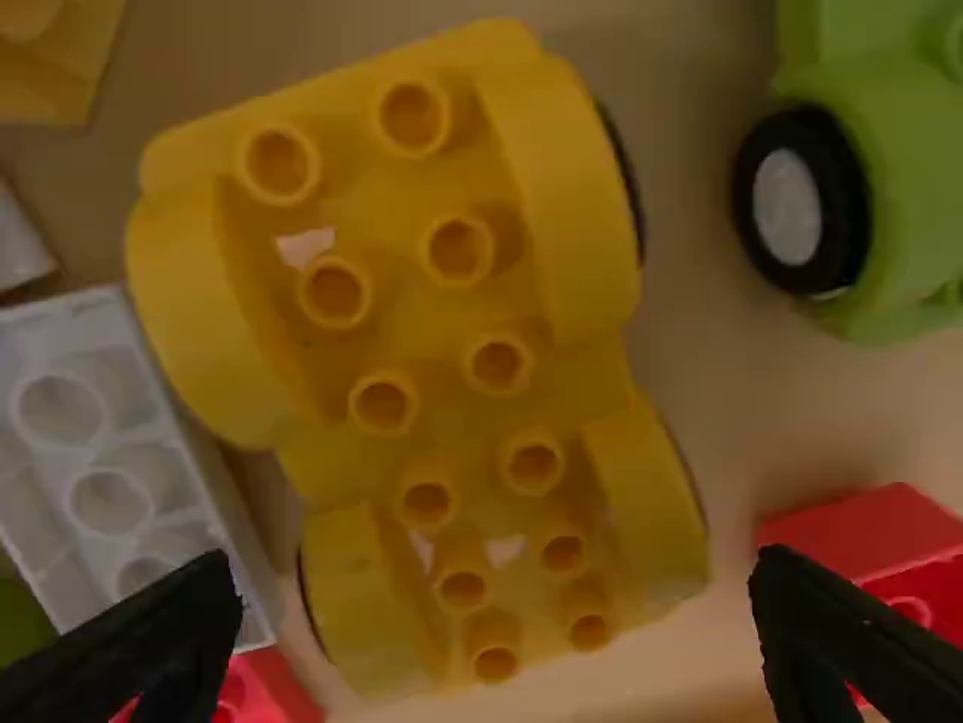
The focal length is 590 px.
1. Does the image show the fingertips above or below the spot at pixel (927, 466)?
below
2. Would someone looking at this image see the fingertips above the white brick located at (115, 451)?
no
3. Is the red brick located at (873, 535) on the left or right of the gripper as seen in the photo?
right
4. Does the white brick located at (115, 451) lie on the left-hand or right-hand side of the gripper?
left
